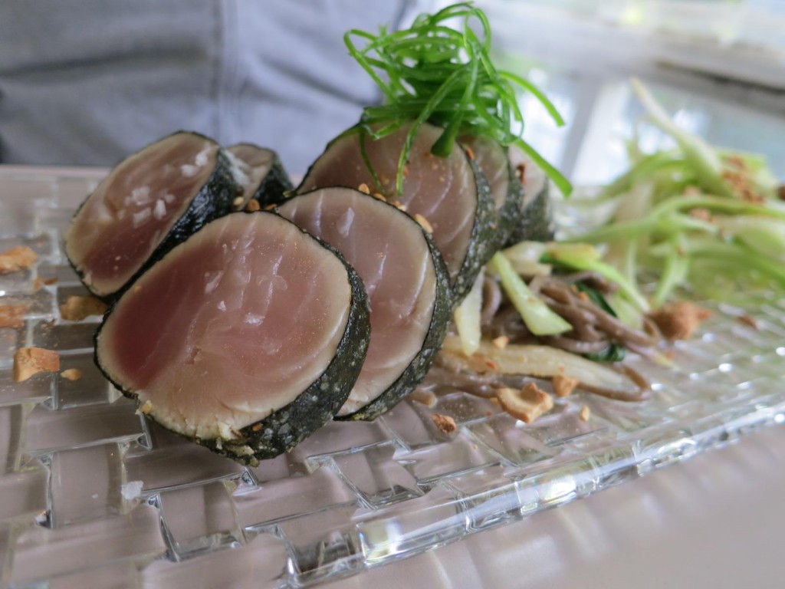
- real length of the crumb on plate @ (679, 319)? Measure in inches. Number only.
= 0.7
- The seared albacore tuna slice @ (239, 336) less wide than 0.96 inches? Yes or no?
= No
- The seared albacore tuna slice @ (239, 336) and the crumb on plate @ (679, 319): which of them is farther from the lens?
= crumb on plate
